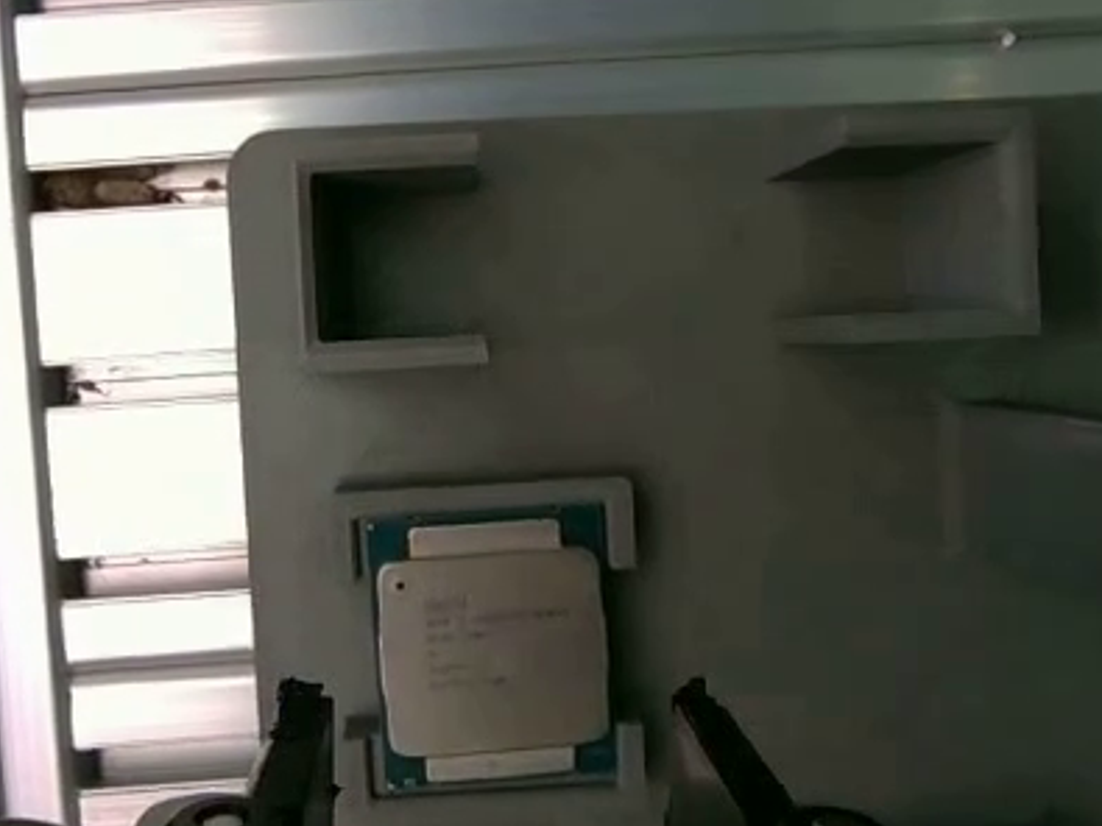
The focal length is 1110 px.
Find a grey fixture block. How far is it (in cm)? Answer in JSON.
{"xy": [916, 227], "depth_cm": 21.6}
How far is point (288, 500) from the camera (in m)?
0.22
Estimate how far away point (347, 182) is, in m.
0.19
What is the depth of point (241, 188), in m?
0.22
